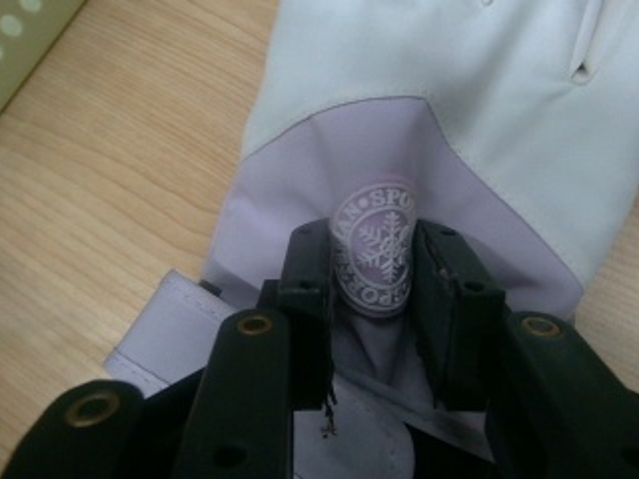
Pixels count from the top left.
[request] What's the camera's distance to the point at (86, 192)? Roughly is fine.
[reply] About 19cm from the camera.
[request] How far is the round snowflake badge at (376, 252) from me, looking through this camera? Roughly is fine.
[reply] 10cm from the camera.
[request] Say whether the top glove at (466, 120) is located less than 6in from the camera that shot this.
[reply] yes
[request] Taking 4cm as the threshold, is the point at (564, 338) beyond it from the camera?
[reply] yes
